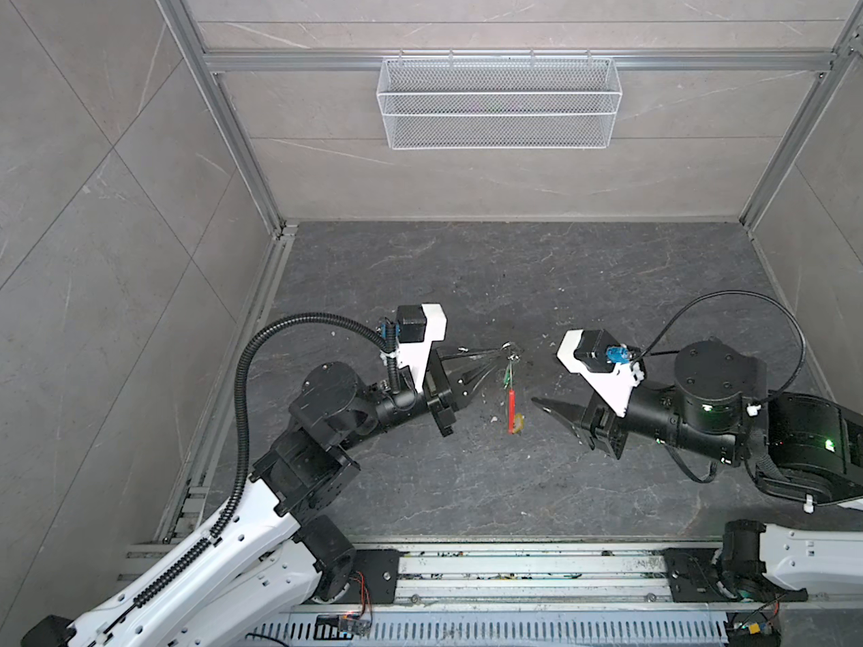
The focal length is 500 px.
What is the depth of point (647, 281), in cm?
111.9
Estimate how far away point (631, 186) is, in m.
1.183
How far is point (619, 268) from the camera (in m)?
1.143
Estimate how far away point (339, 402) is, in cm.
47.3
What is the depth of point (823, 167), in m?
1.004
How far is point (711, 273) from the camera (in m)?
1.131
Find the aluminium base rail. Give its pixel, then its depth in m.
(431, 574), 0.765 m
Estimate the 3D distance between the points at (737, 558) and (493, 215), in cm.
84.9
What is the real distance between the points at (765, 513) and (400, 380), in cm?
68.1
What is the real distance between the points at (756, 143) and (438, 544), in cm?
103.1
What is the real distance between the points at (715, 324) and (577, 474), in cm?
44.7
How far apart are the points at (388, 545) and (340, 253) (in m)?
0.636
